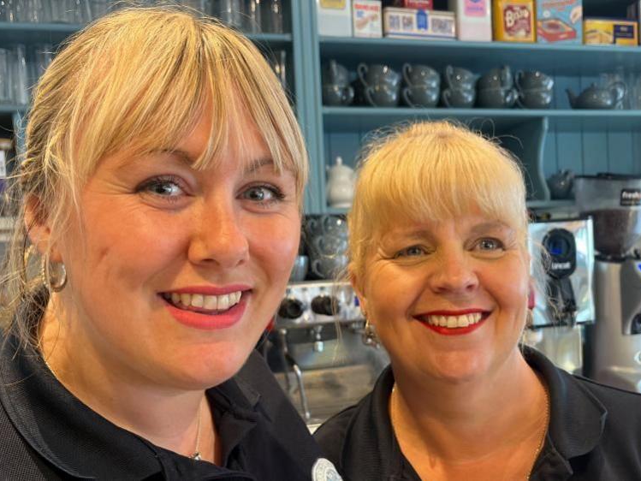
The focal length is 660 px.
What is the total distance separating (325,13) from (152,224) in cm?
194

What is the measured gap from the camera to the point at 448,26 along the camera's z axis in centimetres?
254

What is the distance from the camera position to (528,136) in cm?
274

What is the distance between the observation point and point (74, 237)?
692mm

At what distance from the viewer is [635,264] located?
7.78 ft

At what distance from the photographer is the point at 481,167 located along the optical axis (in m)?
1.11

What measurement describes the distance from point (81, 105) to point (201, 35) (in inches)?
6.0

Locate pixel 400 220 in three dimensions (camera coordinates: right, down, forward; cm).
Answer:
(14, -3, 112)

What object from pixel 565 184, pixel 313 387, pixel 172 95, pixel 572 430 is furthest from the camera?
pixel 565 184

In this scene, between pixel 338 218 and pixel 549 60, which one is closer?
pixel 338 218

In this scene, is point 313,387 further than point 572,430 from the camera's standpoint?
Yes

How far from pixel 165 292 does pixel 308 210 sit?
177 cm

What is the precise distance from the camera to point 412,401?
1168 millimetres

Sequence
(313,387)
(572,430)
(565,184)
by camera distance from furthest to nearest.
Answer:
1. (565,184)
2. (313,387)
3. (572,430)

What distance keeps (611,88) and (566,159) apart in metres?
0.48

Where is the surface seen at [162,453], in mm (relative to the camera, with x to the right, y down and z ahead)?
(-181, 244, 767)

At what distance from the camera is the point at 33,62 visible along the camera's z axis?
7.82ft

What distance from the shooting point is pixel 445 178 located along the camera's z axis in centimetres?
109

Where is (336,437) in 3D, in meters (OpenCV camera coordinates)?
(0.03, 0.36, 1.20)

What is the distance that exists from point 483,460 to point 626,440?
0.23 m

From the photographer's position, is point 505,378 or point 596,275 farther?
point 596,275

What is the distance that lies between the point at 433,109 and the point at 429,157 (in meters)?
1.45

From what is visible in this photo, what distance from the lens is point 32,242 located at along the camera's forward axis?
78 cm
